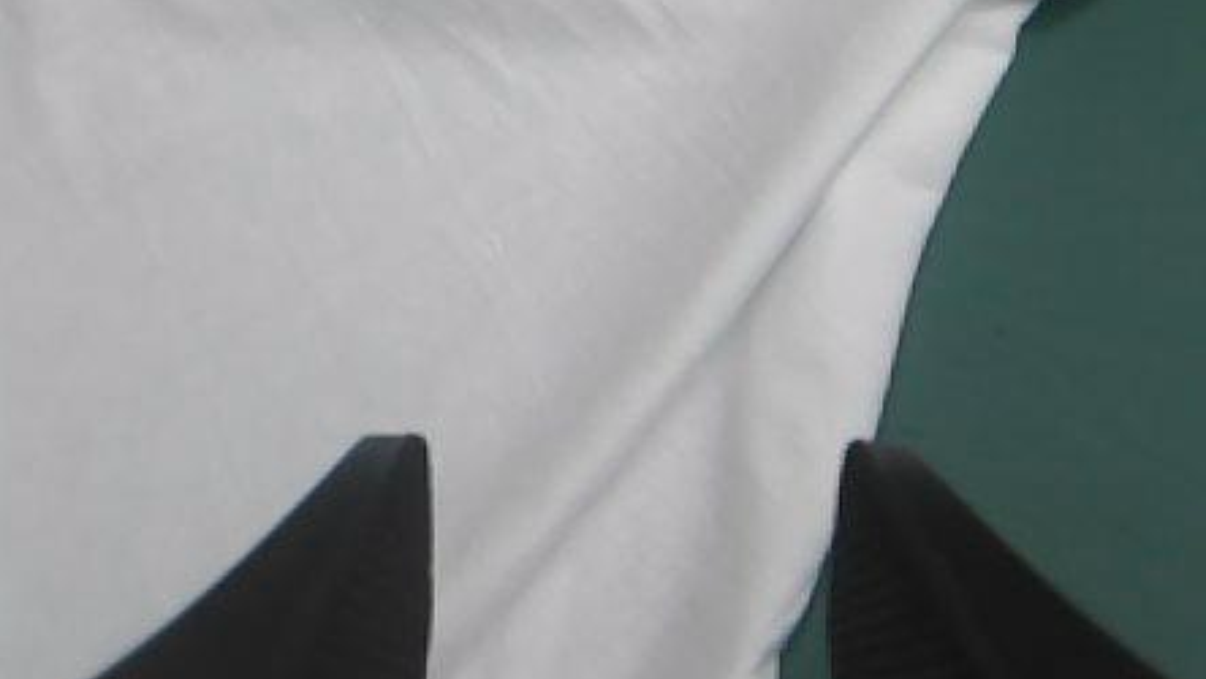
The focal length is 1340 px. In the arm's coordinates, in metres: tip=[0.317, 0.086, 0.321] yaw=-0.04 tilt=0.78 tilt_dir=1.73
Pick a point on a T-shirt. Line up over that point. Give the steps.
T-shirt: pixel (346, 134)
Where the gripper would land: (798, 676)
Gap right in the picture ≈ -0.132 m
Gap up in the picture ≈ 0.156 m
Picture right, in the arm's axes = (cos(yaw), sin(yaw)) = (cos(-0.04), sin(-0.04)) = (0.999, -0.040)
Picture up, in the arm's axes = (-sin(yaw), cos(yaw)) = (0.040, 0.999)
Move = gap right · picture right + gap up · picture up = -0.132 · (0.999, -0.040) + 0.156 · (0.040, 0.999) = (-0.126, 0.161) m
Goal = tip + move = (0.317, 0.086) + (-0.126, 0.161) = (0.191, 0.247) m
Length of the move = √((-0.126)² + 0.161²) = 0.204 m
Lined up to begin with (within 0.02 m)? 0.204 ≥ 0.02, so no
